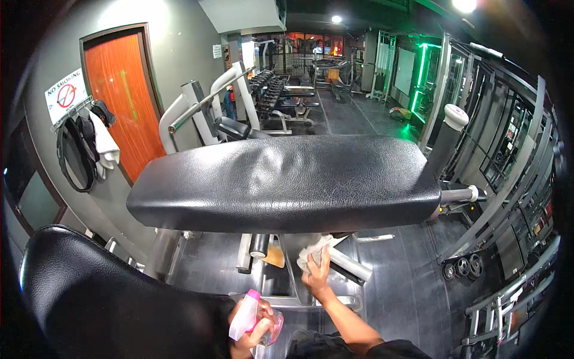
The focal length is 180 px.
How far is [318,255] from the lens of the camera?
0.41 meters

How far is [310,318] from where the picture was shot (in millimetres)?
1083

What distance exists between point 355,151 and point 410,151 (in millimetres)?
100

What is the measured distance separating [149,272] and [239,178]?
0.776 feet

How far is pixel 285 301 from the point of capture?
1.06 m

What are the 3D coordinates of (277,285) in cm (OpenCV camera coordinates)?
(-7.0, 85.2, 145.7)

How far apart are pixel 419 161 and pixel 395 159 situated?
0.161 ft

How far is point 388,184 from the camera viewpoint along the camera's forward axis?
0.696 feet

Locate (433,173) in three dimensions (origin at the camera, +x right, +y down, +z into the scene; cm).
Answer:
(22.6, -2.3, 21.1)

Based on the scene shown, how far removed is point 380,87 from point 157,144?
5.69 metres

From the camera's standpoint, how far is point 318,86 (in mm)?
4947

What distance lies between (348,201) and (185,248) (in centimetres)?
190.2

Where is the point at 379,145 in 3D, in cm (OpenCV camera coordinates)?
(14.9, -6.8, 25.7)

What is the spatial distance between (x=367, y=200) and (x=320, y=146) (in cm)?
11.0

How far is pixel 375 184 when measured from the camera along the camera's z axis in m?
0.21

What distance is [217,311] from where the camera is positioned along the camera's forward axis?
9.64 inches

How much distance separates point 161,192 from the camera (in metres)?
0.25

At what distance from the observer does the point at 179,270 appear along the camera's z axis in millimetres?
1423
